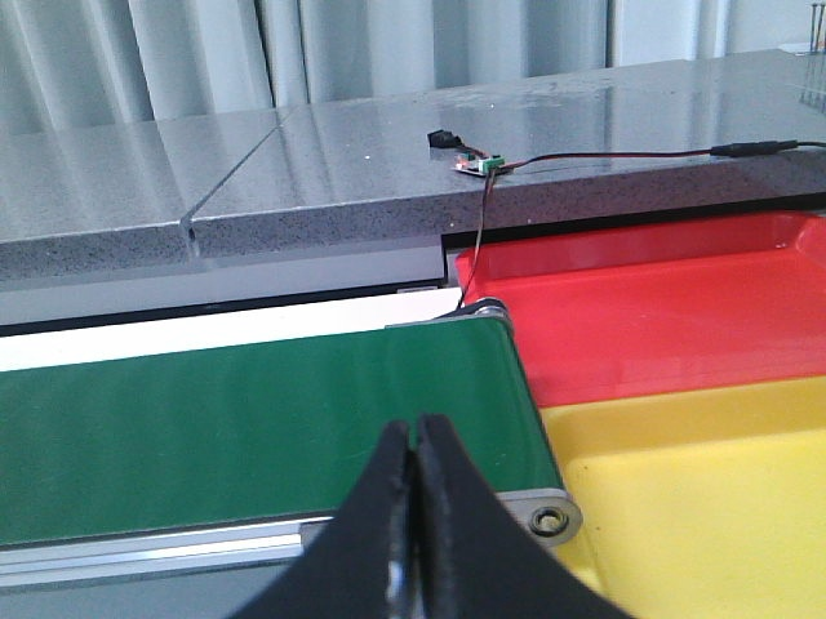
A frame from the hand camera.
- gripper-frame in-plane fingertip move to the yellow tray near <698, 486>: right by 15 centimeters, down by 14 centimeters
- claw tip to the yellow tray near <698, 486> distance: 28 centimeters
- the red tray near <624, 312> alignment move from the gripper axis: right by 17 centimeters, down by 13 centimeters
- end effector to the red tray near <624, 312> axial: 38 centimeters
